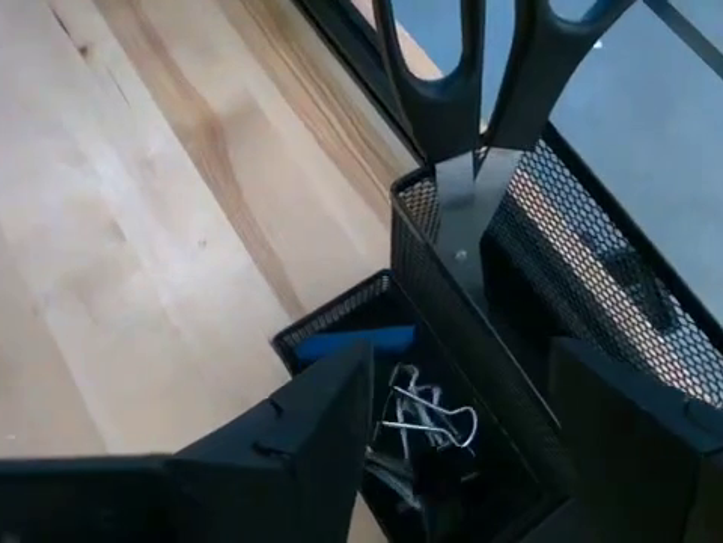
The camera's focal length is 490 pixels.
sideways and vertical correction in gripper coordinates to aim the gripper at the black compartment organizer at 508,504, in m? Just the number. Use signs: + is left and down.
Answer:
(-0.025, 0.102)
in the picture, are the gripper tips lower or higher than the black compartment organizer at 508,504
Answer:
higher
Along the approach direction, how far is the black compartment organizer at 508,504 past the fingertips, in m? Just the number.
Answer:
0.056
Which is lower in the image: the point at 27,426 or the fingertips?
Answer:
the point at 27,426
